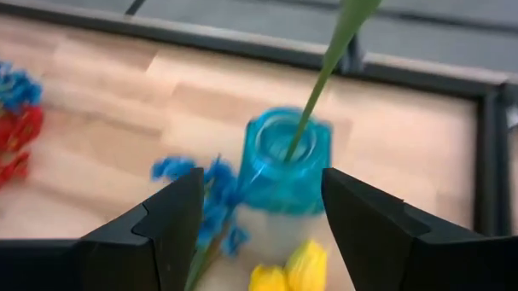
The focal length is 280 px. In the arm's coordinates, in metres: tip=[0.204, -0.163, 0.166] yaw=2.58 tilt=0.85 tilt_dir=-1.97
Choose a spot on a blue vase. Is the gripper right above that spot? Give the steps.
Blue vase: at (280, 184)
Going straight down, the gripper lands at: (288, 236)
Error right in the picture ≈ 0.000 m
Error up in the picture ≈ 0.019 m
Picture right, in the arm's axes = (cos(yaw), sin(yaw)) = (cos(2.58), sin(2.58)) = (-0.846, 0.533)
Picture up, in the arm's axes = (-sin(yaw), cos(yaw)) = (-0.533, -0.846)
Move = error right × picture right + error up × picture up = 0.000 × (-0.846, 0.533) + 0.019 × (-0.533, -0.846) = (-0.010, -0.016) m
New position = tip + move = (0.204, -0.163) + (-0.010, -0.016) = (0.194, -0.179) m
Distance to move = √((-0.010)² + (-0.016)²) = 0.019 m
Lined up (within 0.02 m)? 0.019 < 0.02, so yes
